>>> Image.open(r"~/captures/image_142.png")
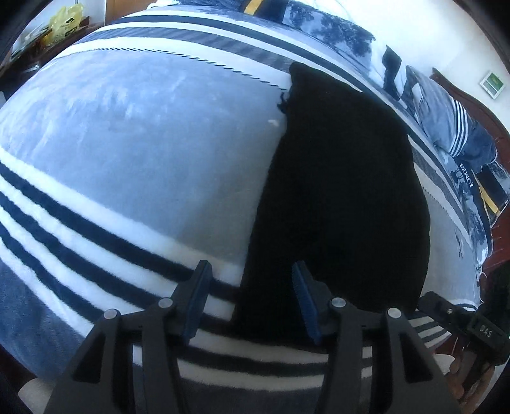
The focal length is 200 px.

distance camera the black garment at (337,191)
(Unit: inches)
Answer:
approximately 6.0 inches
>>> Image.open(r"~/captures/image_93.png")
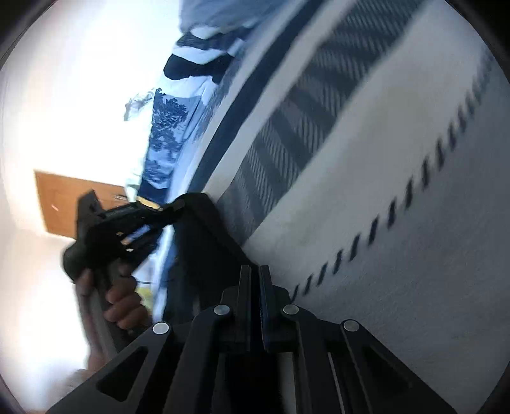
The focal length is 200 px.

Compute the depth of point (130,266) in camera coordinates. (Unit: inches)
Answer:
approximately 6.5 inches
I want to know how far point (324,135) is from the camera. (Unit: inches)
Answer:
approximately 5.1 inches
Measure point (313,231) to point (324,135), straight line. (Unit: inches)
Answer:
approximately 2.8 inches
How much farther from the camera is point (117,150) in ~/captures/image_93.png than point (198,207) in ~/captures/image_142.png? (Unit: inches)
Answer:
50.7 inches
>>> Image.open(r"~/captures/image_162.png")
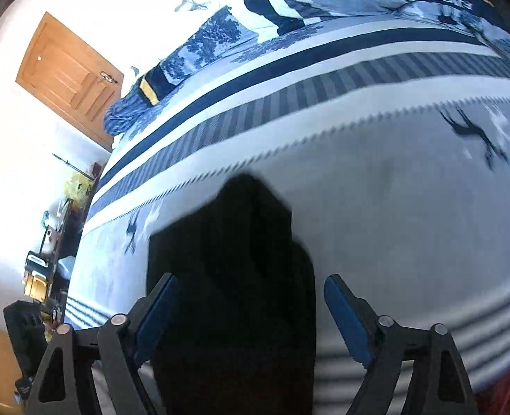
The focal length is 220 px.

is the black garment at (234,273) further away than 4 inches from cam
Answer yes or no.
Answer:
yes
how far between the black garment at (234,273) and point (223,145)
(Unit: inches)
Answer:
approximately 9.0 inches
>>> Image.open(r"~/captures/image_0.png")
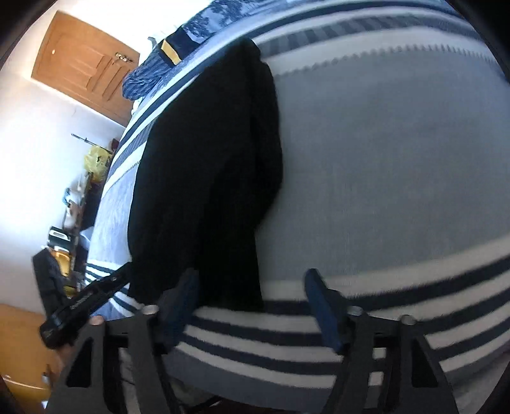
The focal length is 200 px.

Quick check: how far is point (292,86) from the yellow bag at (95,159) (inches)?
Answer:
approximately 65.3 inches
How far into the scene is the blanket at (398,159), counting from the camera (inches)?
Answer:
approximately 4.2 inches
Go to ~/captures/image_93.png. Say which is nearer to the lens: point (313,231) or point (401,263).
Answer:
point (401,263)
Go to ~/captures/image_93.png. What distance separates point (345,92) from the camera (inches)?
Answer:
approximately 4.4 inches
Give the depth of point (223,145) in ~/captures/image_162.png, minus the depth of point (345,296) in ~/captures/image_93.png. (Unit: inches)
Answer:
10.2 inches
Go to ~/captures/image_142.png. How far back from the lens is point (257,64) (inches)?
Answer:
approximately 9.5 inches
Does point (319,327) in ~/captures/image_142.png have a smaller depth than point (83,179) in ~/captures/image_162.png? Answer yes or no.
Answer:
yes
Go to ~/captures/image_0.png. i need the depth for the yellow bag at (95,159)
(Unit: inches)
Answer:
approximately 45.4 inches
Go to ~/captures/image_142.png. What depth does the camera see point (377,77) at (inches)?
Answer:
approximately 21.5 inches
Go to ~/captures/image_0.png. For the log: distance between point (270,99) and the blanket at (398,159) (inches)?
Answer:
approximately 5.7 inches
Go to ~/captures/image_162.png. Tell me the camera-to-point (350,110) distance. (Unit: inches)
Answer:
approximately 10.1 inches
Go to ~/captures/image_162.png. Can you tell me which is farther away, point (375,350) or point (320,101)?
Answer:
point (320,101)
